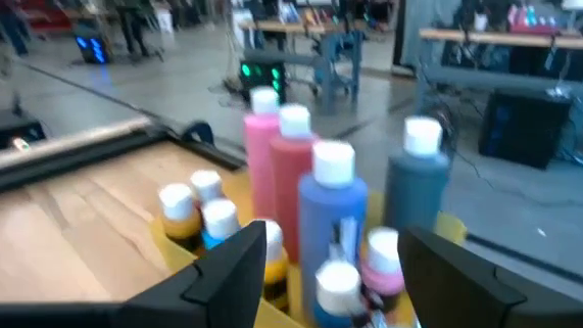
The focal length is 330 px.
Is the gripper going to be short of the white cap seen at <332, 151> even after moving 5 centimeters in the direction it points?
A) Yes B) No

A)

